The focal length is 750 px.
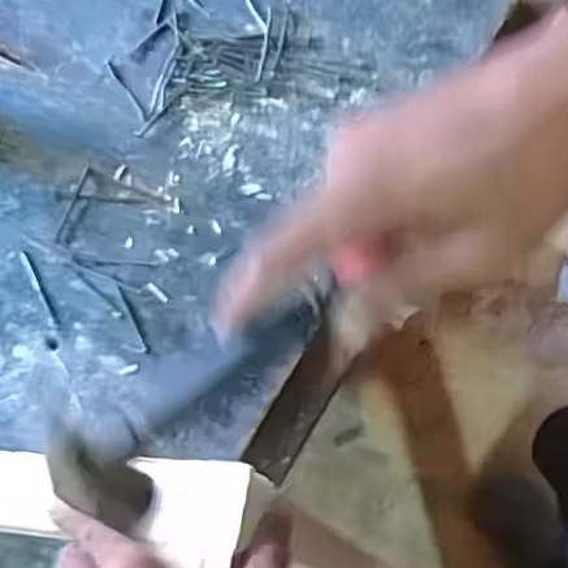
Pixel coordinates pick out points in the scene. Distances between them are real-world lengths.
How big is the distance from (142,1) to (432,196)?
1.652 ft

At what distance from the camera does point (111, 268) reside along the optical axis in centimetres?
59.5

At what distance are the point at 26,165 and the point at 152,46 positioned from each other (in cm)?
15.0

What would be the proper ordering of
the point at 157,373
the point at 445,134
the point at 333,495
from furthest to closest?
the point at 333,495 → the point at 157,373 → the point at 445,134

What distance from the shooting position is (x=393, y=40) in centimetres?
65.0

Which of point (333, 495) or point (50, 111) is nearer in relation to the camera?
point (50, 111)

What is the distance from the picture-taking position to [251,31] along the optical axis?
65.5cm

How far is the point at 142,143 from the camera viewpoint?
24.75 inches

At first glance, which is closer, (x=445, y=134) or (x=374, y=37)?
(x=445, y=134)

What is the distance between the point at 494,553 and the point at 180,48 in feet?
3.418

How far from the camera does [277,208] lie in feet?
1.983

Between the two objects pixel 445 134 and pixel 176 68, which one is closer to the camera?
pixel 445 134

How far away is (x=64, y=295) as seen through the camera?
59.0 centimetres

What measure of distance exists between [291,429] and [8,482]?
0.710ft

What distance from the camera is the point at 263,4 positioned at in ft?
2.174

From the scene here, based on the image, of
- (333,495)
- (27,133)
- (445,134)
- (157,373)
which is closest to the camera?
(445,134)

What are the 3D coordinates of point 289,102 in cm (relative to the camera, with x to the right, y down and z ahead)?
(0.4, -15.4, 63.3)

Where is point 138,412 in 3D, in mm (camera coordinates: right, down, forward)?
(-107, 95, 561)

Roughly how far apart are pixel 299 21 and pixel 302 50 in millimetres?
29

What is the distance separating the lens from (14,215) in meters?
0.612

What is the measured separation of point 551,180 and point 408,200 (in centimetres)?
5.2

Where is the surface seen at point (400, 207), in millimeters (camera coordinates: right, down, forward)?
(41, -27, 263)

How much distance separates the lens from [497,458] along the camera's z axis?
4.414ft
